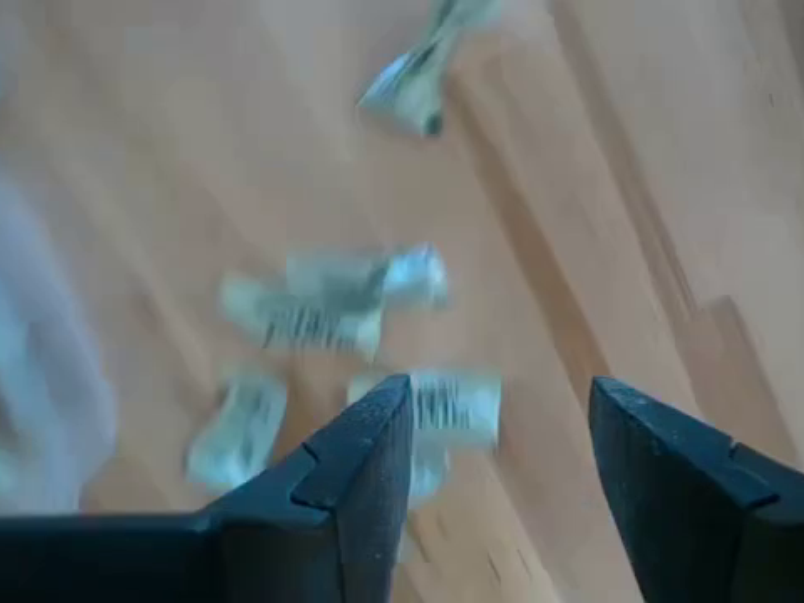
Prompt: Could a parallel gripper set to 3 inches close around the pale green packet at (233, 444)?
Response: Yes

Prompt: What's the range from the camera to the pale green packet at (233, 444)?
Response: 8.6 inches

